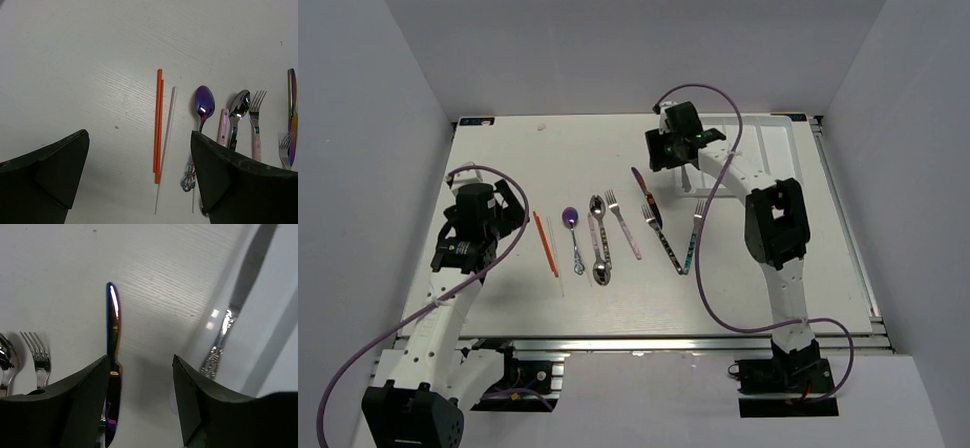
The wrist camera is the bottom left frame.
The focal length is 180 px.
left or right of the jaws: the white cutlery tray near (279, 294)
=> right
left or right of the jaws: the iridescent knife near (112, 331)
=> left
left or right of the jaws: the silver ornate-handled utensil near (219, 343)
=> right
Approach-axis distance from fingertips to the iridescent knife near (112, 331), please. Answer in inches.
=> 2.7in
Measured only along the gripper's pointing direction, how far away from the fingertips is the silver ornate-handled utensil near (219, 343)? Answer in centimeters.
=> 4.8cm
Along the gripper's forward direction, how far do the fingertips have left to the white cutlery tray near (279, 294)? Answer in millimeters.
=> 83mm
